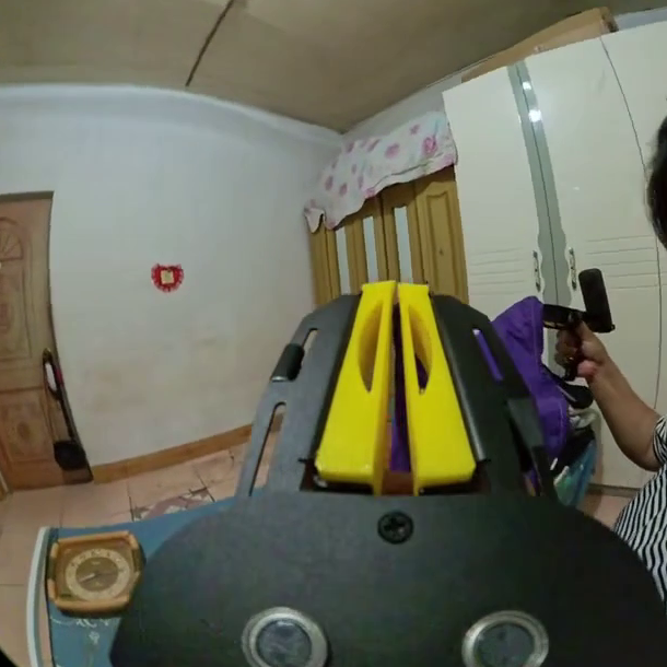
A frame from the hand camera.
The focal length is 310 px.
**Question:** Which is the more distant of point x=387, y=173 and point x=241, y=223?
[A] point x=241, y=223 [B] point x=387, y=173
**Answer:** [A]

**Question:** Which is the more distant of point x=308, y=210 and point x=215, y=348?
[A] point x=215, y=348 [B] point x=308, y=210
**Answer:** [B]

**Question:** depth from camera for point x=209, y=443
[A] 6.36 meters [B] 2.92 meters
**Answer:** [B]

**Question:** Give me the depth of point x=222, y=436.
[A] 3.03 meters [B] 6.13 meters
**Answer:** [A]

